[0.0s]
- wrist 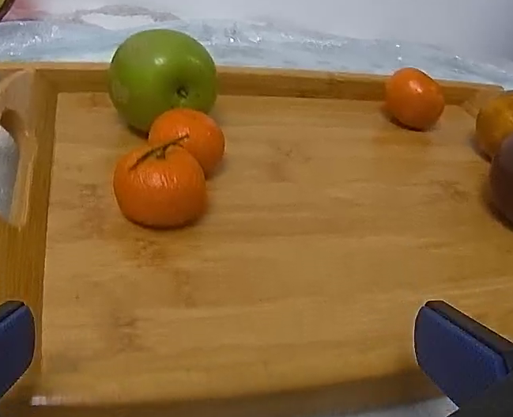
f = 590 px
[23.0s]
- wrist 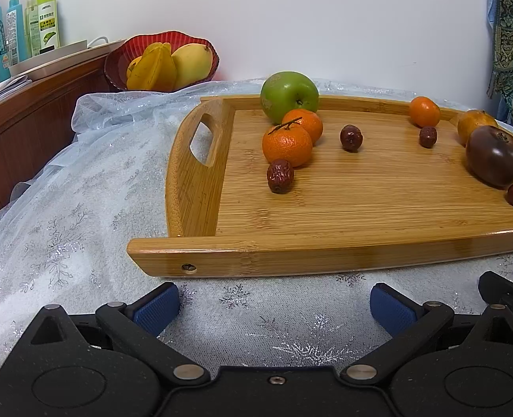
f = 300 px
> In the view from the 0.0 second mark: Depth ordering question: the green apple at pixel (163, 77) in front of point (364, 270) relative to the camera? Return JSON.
{"estimate": false}
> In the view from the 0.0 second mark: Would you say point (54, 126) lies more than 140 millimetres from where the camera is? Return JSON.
{"estimate": true}
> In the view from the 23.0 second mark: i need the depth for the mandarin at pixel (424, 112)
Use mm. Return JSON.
{"estimate_mm": 292}
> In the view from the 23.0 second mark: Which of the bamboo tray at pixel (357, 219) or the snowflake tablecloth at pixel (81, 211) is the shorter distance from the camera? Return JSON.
{"estimate": "bamboo tray"}
